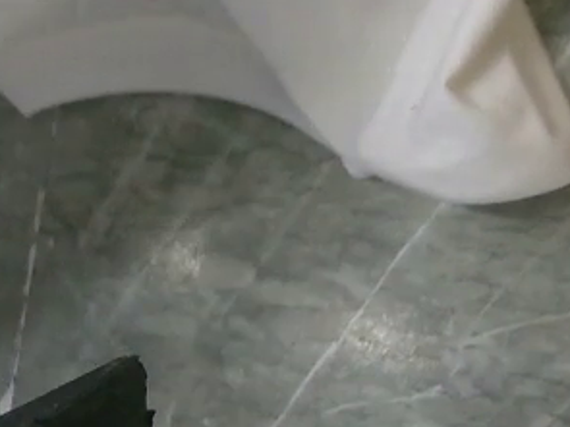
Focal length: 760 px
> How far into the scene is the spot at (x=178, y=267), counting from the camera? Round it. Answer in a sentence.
That's 30 centimeters.
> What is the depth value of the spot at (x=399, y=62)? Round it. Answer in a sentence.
It's 25 centimeters away.
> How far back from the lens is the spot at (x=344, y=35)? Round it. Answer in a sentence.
It's about 25 centimeters away.
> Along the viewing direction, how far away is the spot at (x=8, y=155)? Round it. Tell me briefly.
Close to 33 centimeters.
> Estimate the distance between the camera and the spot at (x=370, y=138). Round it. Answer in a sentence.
The camera is 25 centimeters from the spot at (x=370, y=138).
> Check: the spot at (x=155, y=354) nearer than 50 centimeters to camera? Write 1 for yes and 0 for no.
1
